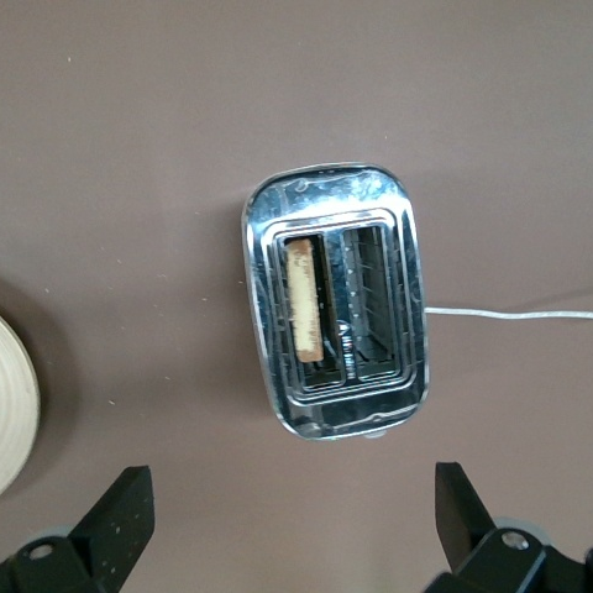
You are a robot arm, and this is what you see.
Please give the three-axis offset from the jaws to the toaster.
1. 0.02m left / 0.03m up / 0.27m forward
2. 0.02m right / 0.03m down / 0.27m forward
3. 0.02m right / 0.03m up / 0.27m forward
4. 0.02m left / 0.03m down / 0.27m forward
3
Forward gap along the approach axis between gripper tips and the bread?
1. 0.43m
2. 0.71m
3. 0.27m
3
